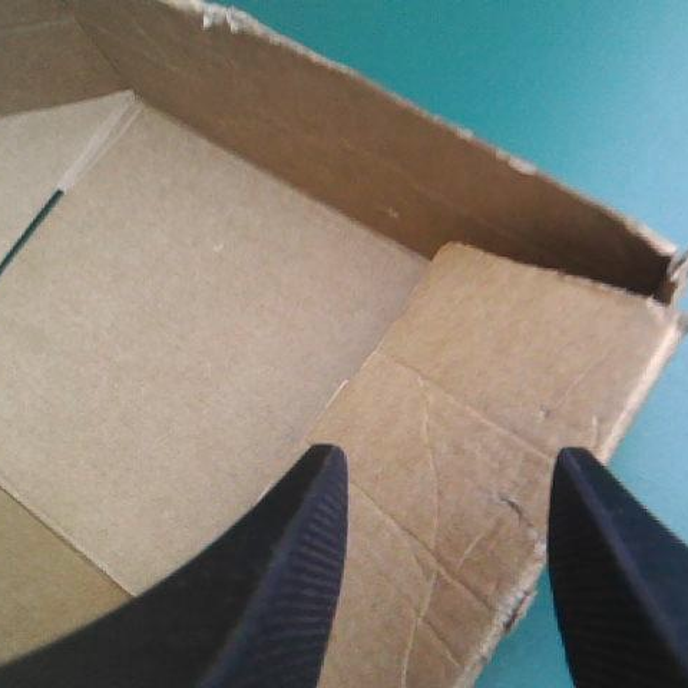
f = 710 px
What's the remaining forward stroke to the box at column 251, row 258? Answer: 0.202 meters
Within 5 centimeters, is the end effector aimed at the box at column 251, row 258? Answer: No
